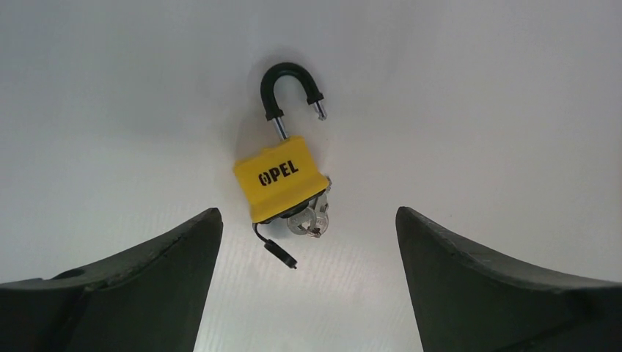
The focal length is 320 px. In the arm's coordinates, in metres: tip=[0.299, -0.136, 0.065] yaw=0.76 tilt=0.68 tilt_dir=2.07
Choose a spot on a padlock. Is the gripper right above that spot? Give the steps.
Padlock: at (284, 183)
Where the gripper would land: (297, 195)
Error right in the picture ~ -0.007 m
Error up in the picture ~ 0.007 m
Picture right, in the arm's axes = (cos(yaw), sin(yaw)) = (cos(0.76), sin(0.76)) = (0.725, 0.689)
Picture up, in the arm's axes = (-sin(yaw), cos(yaw)) = (-0.689, 0.725)
Move = error right * picture right + error up * picture up = -0.007 * (0.725, 0.689) + 0.007 * (-0.689, 0.725) = (-0.010, 0.000) m
New position = tip + move = (0.299, -0.136) + (-0.010, 0.000) = (0.289, -0.136) m
Length of the move = sqrt((-0.010)**2 + 0.000**2) = 0.010 m
Lined up (within 0.02 m)? 0.010 < 0.02, so yes
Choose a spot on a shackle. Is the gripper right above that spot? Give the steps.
Shackle: at (286, 69)
Where the gripper would land: (297, 195)
Error right in the picture ~ -0.002 m
Error up in the picture ~ 0.070 m
Picture right, in the arm's axes = (cos(yaw), sin(yaw)) = (cos(0.76), sin(0.76)) = (0.725, 0.689)
Picture up, in the arm's axes = (-sin(yaw), cos(yaw)) = (-0.689, 0.725)
Move = error right * picture right + error up * picture up = -0.002 * (0.725, 0.689) + 0.070 * (-0.689, 0.725) = (-0.050, 0.049) m
New position = tip + move = (0.299, -0.136) + (-0.050, 0.049) = (0.249, -0.087) m
Length of the move = sqrt((-0.050)**2 + 0.049**2) = 0.070 m
Lined up (within 0.02 m)? 0.070 >= 0.02, so no
